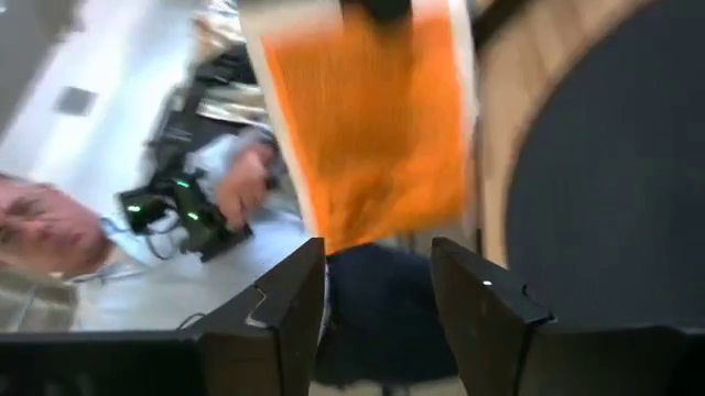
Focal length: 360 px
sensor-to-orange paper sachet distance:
103mm
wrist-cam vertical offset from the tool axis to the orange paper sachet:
51mm up
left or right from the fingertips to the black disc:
right
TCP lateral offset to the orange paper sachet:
6mm to the left
